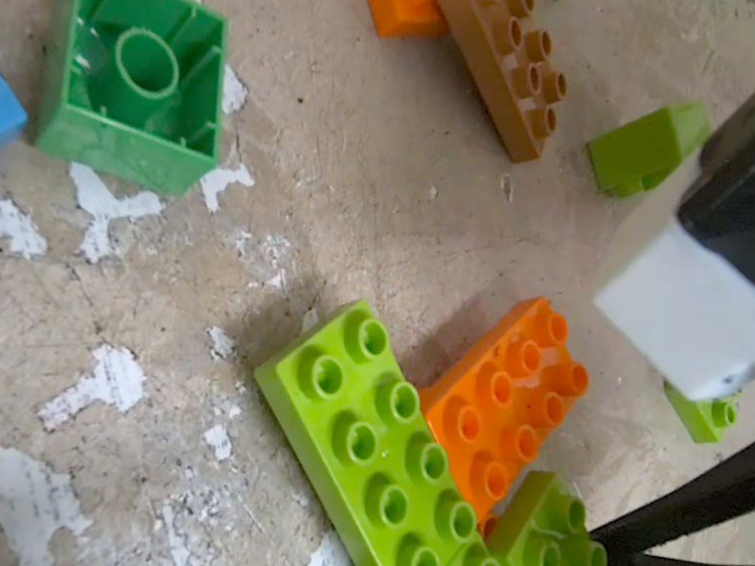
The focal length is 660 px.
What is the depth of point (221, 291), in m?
0.157
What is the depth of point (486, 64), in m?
0.204
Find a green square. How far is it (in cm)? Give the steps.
Position in the image: (130, 107)
Opposite edges: (50, 44), (221, 104)
Size in pixels = √((221 − 50)² + (104 − 44)²) = 181 px
Physical size ≈ 3.4 cm
Depth = focal length × physical size ÷ size in pixels = 660 × 3.4 ÷ 181 = 12.4 cm
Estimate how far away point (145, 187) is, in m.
0.149
